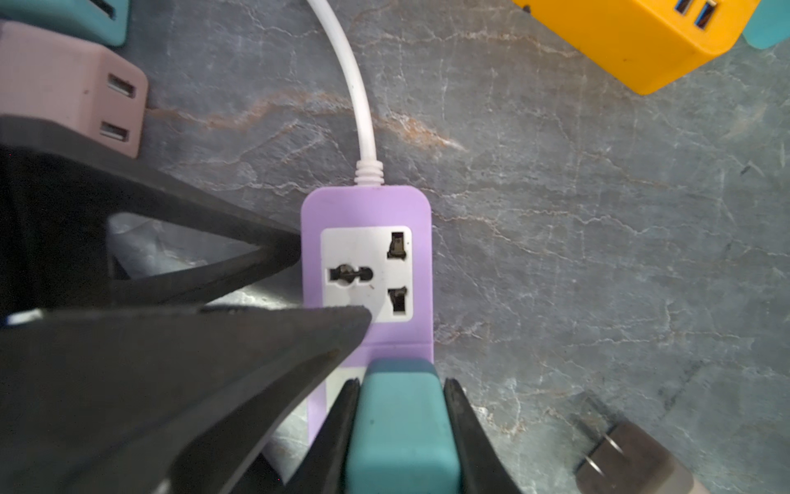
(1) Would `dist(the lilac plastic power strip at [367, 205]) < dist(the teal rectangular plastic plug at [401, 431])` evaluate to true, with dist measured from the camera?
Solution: no
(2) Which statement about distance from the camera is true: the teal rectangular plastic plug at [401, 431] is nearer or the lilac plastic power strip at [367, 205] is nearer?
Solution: the teal rectangular plastic plug is nearer
